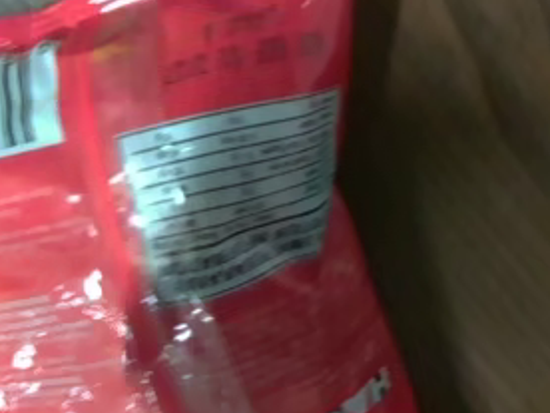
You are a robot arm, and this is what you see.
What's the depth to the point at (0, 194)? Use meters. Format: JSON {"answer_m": 0.119}
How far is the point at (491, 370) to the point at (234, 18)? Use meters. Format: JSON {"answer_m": 0.115}
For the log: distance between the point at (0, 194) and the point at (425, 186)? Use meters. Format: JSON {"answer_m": 0.094}
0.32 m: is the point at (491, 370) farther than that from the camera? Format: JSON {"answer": false}
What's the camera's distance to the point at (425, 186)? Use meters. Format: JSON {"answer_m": 0.156}
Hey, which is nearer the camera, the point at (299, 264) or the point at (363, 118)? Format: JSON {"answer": "point at (299, 264)"}
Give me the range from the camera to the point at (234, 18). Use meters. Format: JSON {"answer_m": 0.114}
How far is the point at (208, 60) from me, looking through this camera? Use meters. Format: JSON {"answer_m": 0.112}
